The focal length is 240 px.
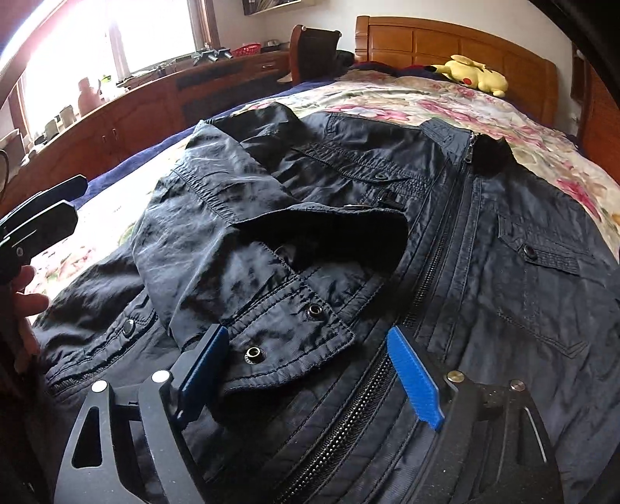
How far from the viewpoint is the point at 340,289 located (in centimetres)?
14.5

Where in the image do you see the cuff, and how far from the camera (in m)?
[295, 341], 0.112 m

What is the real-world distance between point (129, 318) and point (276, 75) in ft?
6.104

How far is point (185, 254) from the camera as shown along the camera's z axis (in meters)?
0.149

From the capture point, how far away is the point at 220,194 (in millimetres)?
173

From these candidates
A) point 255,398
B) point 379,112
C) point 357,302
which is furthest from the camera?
point 379,112

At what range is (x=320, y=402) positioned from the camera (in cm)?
10.4

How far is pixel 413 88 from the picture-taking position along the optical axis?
855 millimetres

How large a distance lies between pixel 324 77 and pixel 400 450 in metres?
1.496

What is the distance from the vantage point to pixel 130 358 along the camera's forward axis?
0.407ft

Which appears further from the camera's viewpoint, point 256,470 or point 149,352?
point 149,352

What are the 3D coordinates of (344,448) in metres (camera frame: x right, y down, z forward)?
(0.018, 0.078, 0.087)

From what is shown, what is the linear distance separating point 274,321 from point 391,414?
0.237ft

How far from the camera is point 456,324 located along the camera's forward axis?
0.407 ft

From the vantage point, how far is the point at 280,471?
8.1cm

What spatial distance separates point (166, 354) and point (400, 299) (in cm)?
14.6

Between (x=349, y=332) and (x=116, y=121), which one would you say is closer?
(x=349, y=332)

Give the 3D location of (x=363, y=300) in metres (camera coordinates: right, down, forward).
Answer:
(0.035, 0.017, 0.139)
